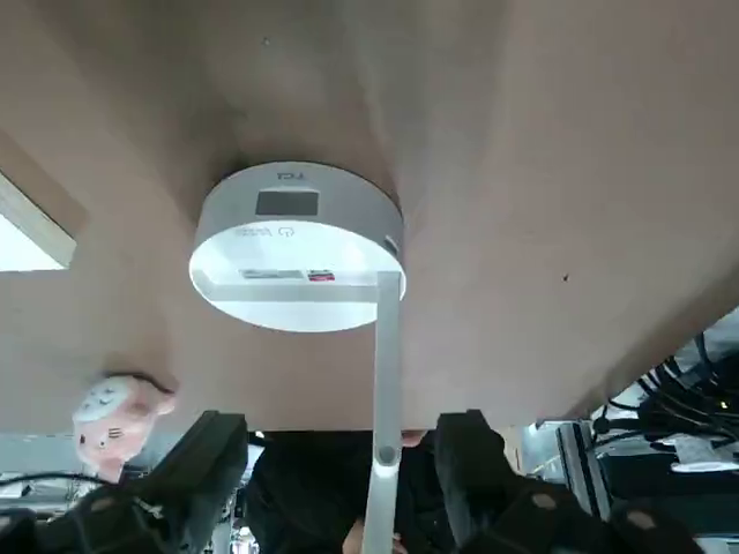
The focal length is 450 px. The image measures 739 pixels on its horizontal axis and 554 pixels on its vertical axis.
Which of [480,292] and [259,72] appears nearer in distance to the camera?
[259,72]

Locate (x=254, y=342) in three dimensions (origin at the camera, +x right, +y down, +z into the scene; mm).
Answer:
(-107, 55, 403)

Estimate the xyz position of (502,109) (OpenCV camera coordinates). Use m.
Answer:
(0.056, -0.074, 0.191)

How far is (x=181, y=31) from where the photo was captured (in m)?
0.16

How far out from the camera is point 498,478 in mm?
106

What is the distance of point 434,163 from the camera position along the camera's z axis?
218mm

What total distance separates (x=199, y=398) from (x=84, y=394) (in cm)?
13.3

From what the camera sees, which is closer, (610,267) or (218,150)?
(218,150)

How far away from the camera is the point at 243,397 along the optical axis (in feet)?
1.78

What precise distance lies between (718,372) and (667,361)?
0.138 feet

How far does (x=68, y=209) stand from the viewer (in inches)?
9.68

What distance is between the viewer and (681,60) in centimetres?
17.2

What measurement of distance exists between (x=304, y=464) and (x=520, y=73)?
793 millimetres

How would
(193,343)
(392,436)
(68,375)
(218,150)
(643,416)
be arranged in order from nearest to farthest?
(392,436) → (218,150) → (193,343) → (68,375) → (643,416)

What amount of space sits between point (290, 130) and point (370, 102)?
0.04 m

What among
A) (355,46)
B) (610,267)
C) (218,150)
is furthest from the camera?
(610,267)

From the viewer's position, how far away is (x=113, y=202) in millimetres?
241

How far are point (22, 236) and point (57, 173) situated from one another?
0.140 ft

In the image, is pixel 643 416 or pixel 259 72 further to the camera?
pixel 643 416

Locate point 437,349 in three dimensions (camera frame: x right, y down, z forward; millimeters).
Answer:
(60, 63, 417)

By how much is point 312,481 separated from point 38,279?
0.63 metres

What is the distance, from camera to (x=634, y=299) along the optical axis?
1.104 ft

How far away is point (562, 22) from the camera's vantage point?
159 millimetres
